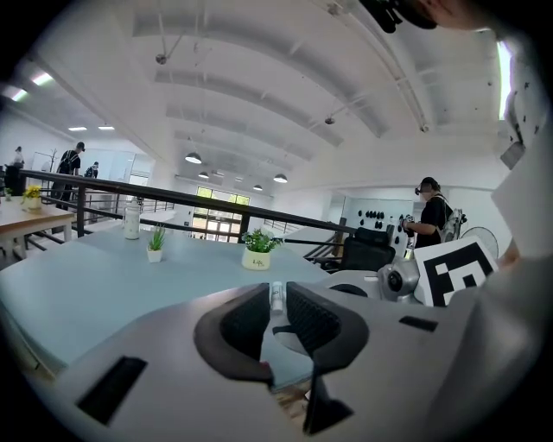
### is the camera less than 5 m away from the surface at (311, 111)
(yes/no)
yes

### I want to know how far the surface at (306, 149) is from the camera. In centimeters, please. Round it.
I'd estimate 431 cm.

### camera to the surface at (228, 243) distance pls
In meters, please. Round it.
Estimated at 0.79 m.

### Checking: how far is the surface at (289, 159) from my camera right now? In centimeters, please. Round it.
I'd say 489 cm.

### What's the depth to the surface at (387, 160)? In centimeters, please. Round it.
262 cm or so.

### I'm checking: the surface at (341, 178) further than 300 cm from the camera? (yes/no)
yes

